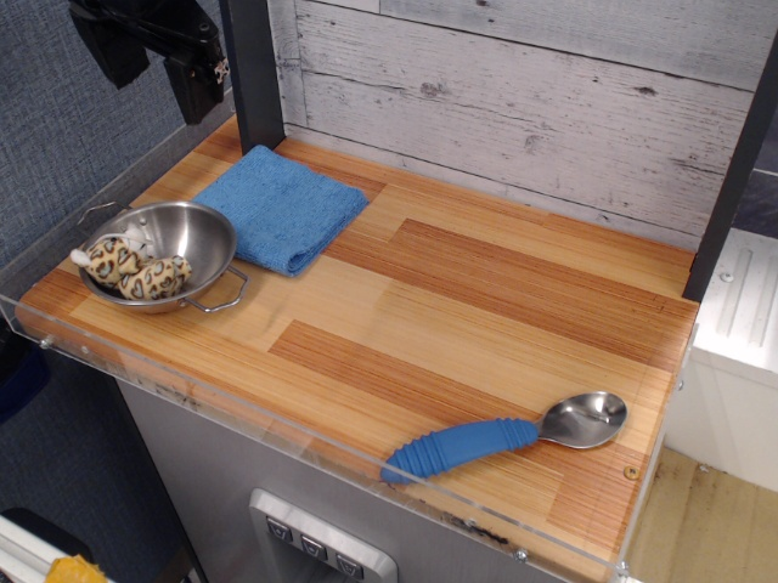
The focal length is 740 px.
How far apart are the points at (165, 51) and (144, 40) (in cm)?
1.5
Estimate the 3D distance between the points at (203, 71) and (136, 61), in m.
0.077
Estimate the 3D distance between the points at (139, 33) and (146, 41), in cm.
0.5
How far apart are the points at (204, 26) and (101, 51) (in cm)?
7.9
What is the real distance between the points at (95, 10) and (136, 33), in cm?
2.8
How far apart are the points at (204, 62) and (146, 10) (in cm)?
3.5
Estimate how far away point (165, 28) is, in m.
0.355
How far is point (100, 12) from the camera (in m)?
0.386
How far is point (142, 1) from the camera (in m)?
0.353
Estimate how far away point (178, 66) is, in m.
0.365
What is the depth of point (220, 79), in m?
0.375
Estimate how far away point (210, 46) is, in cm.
35.9
